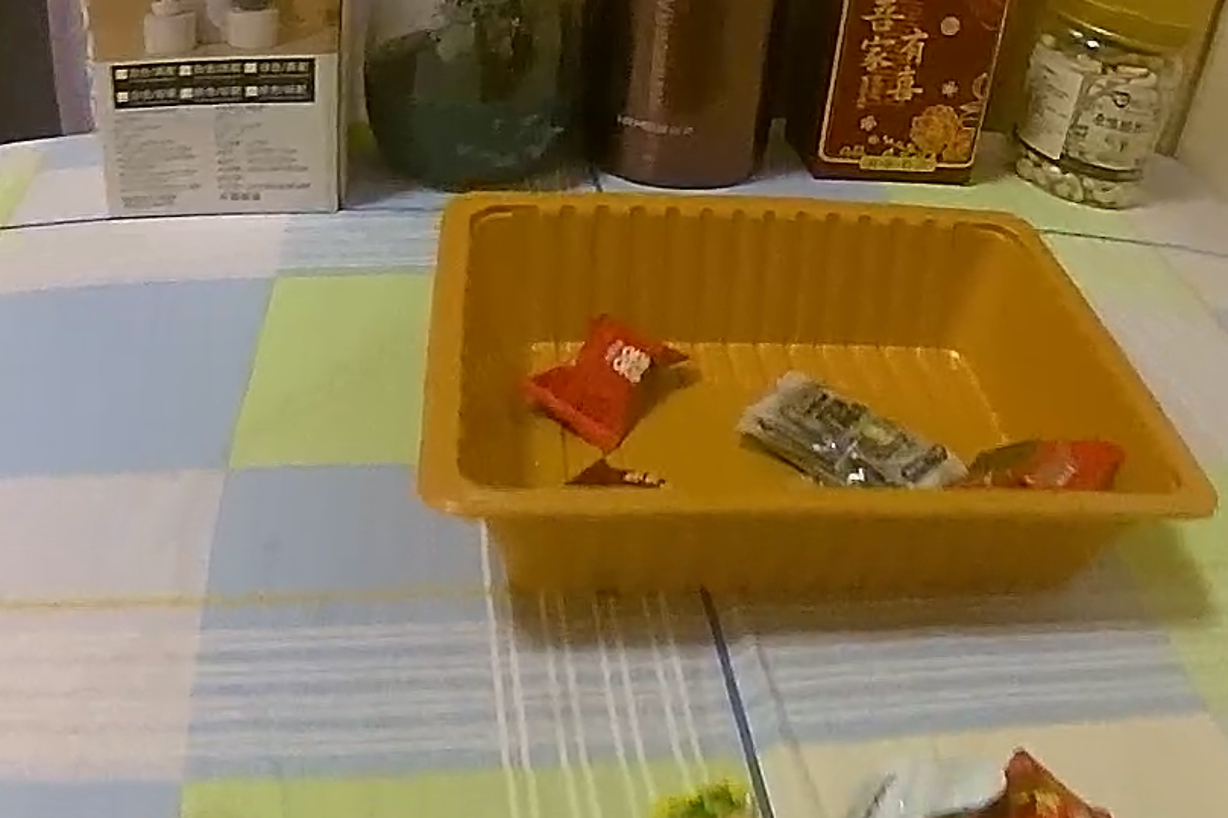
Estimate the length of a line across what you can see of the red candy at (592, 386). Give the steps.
True size: about 4.9 cm
Edges: (561, 428), (633, 335)
Size in the image = sqrt((633 - 561)^2 + (428 - 335)^2) = 118 px
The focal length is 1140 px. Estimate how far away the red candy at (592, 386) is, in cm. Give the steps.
Distance = focal length * true size / size in the image = 1140 * 4.9 / 118 = 47.3 cm
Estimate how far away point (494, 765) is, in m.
0.339
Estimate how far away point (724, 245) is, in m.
0.490
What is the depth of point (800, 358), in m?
0.514
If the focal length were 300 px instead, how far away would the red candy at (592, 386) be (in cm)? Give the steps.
Distance = focal length * true size / size in the image = 300 * 4.9 / 118 = 12.5 cm
